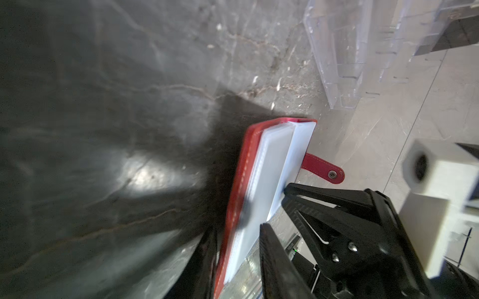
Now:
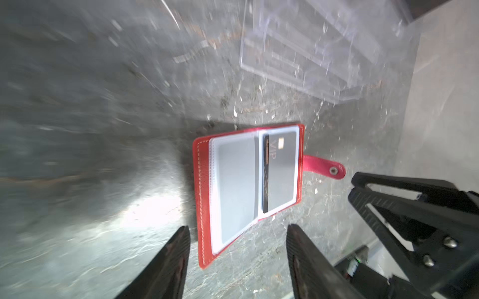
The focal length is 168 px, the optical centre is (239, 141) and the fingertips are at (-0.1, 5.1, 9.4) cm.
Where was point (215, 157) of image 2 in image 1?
[263, 154]
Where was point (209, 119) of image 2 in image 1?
[254, 82]
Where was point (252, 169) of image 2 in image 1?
[279, 166]
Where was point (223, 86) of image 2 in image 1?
[282, 38]
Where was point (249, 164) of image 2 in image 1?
[279, 161]
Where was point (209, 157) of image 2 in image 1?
[258, 151]
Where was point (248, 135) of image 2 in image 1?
[288, 130]
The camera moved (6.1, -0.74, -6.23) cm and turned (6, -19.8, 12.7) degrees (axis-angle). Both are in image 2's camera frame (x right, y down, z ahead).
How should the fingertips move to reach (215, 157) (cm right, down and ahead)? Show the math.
In image 1: (263, 154)
Lens distortion: small
Corrected for the turn = (263, 154) rotated by (-6, 19.8, -12.7) degrees = (333, 161)
Disparity in x = 333 - 215 = 118 px
Pixels from centre = 333 - 239 = 94 px
Depth = (focal length * move right - pixels from centre * move ahead) / disparity = (168 * 6.1 - 94 * (-6.23)) / 118 = (1024.8 - (-585.62)) / 118 = 1610.42 / 118 = 13.6 cm
Right of the camera = (x - centre x) * depth / focal length = (215 - 239) * 13.6 / 168 = -1.9 cm
Down from the camera = (y - centre y) * depth / focal length = (157 - 141) * 13.6 / 168 = 1.3 cm
Offset = (right, down, depth) - fingertips = (-1.9, 1.3, 13.6) - (-0.1, 5.1, 9.4) = (-1.8, -3.8, 4.2) cm
Between the fingers? no
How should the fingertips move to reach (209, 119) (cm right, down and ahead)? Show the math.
In image 1: (254, 82)
Lens distortion: small
Corrected for the turn = (254, 82) rotated by (-6, 19.8, -12.7) degrees = (302, 89)
Disparity in x = 302 - 209 = 93 px
Pixels from centre = 302 - 239 = 63 px
Depth = (focal length * move right - pixels from centre * move ahead) / disparity = (168 * 6.1 - 63 * (-6.23)) / 93 = (1024.8 - (-392.49)) / 93 = 1417.29 / 93 = 15.2 cm
Right of the camera = (x - centre x) * depth / focal length = (209 - 239) * 15.2 / 168 = -2.7 cm
Down from the camera = (y - centre y) * depth / focal length = (119 - 141) * 15.2 / 168 = -2.0 cm
Offset = (right, down, depth) - fingertips = (-2.7, -2.0, 15.2) - (-0.1, 5.1, 9.4) = (-2.6, -7.1, 5.8) cm
Between the fingers? no
